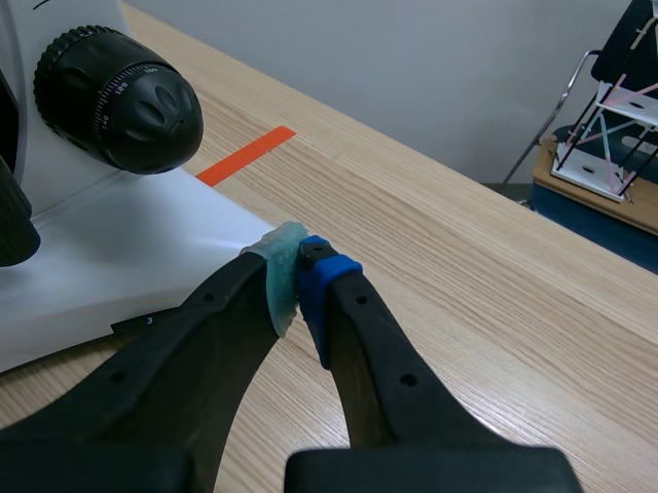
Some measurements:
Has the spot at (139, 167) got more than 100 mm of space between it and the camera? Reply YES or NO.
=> YES.
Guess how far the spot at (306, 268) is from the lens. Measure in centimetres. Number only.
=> 11.4
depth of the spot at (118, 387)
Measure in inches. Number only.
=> 2.5
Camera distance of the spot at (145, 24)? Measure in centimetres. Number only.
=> 51.9
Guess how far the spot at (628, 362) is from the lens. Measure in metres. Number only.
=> 0.273
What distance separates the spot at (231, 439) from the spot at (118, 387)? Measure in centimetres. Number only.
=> 17.0
